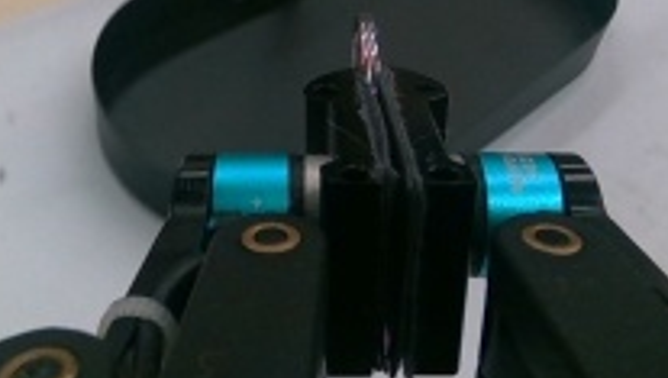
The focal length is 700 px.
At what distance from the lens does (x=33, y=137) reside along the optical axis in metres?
0.289

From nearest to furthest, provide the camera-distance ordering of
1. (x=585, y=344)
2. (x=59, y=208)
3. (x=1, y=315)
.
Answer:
(x=585, y=344) < (x=1, y=315) < (x=59, y=208)

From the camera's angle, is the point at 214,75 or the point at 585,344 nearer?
the point at 585,344

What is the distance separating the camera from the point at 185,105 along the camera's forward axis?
31.1 cm

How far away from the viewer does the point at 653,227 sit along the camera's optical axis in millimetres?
303

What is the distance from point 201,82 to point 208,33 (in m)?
0.035

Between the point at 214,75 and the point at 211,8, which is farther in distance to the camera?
the point at 211,8

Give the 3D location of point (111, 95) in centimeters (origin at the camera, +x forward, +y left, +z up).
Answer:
(30.0, 9.8, 4.1)

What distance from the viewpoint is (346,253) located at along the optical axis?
8.6 centimetres

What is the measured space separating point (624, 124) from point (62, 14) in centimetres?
28.5

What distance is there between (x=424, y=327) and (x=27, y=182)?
0.229 m

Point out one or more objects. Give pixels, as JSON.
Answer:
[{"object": "small metal key ring", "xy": [366, 40]}]

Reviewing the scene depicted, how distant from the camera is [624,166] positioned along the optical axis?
0.325 meters

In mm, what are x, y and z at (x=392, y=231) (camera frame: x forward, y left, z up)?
(88, -7, -5)

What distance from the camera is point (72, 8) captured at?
1.142 feet

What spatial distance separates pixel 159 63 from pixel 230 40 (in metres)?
0.039

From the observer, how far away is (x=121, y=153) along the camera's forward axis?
10.28 inches

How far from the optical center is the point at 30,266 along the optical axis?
0.819ft
